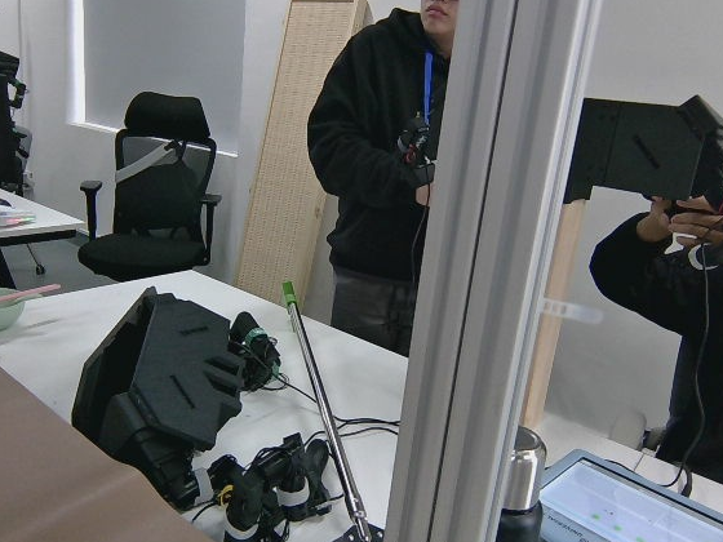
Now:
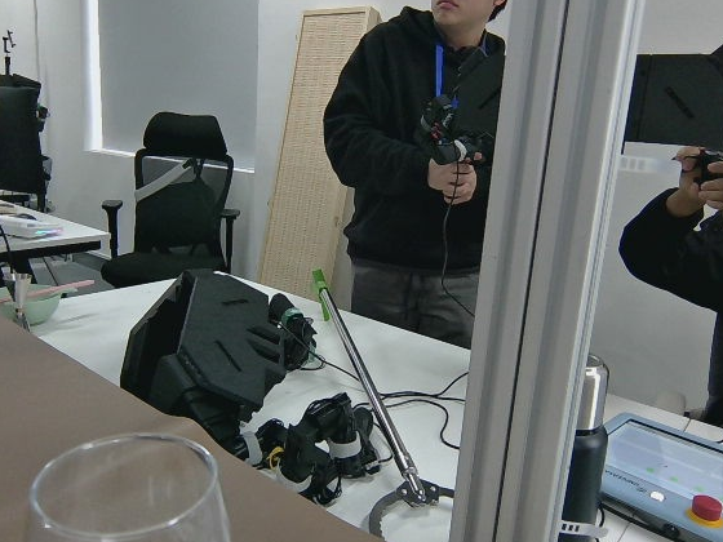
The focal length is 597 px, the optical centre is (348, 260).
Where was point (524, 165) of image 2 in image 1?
[448, 301]
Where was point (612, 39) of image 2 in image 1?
[535, 194]
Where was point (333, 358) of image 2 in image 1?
[296, 377]
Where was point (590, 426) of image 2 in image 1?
[525, 506]
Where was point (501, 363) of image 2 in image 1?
[421, 485]
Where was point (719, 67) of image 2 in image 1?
[687, 120]
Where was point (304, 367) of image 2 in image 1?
[266, 386]
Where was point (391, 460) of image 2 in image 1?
[342, 499]
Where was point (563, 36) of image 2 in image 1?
[489, 181]
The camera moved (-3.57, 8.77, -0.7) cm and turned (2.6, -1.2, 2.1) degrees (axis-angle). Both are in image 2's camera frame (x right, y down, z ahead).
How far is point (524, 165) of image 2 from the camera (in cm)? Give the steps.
Match in image 1: (448, 301)
Lens distortion: small
Corrected for the turn = (448, 301) rotated by (-2.6, 1.2, -2.1) degrees = (463, 325)
Disparity in y = 325 - 165 = 160 px
Pixels from centre = 325 - 260 = 65 px
Depth = (focal length * move down - pixels from centre * move ahead) / disparity = (597 * 8.77 - 65 * (-0.7)) / 160 = (5235.69 - (-45.5)) / 160 = 5281.19 / 160 = 33.0 cm
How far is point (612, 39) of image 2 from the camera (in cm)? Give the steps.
Match in image 1: (535, 194)
Lens distortion: small
Corrected for the turn = (535, 194) rotated by (-2.6, 1.2, -2.1) degrees = (546, 214)
Disparity in y = 214 - 39 = 175 px
Pixels from centre = 214 - 260 = -46 px
Depth = (focal length * move down - pixels from centre * move ahead) / disparity = (597 * 8.77 - (-46) * (-0.7)) / 175 = (5235.69 - 32.2) / 175 = 5203.49 / 175 = 29.7 cm
